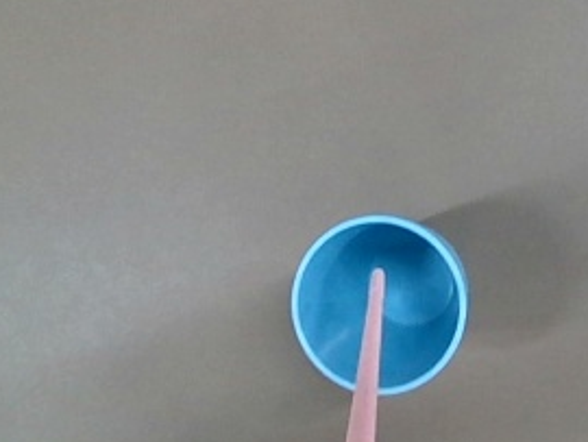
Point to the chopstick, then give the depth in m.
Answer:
(364, 401), 0.228 m

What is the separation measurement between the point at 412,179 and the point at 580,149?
9.1 cm

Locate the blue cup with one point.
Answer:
(384, 301)

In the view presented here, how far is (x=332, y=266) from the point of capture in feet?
1.361

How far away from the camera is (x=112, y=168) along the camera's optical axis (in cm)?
50.6

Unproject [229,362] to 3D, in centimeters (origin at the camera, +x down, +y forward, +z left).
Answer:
(8.1, 49.1, 3.6)

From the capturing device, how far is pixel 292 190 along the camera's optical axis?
18.76 inches

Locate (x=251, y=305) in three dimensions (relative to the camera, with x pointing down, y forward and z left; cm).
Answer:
(4.8, 48.6, 2.3)

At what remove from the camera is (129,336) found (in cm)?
50.7

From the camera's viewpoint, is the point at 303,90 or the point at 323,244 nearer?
the point at 323,244

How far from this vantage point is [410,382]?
1.215ft

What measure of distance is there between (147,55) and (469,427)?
278 mm

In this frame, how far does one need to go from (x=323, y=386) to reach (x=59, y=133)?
213 millimetres

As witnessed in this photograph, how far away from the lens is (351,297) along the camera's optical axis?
427mm

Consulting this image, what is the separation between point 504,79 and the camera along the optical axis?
1.450 feet

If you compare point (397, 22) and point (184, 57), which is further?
point (184, 57)

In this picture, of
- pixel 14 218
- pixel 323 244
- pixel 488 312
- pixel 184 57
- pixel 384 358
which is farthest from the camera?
pixel 14 218

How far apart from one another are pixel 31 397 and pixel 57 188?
12.7 centimetres

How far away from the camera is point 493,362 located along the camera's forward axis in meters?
0.450
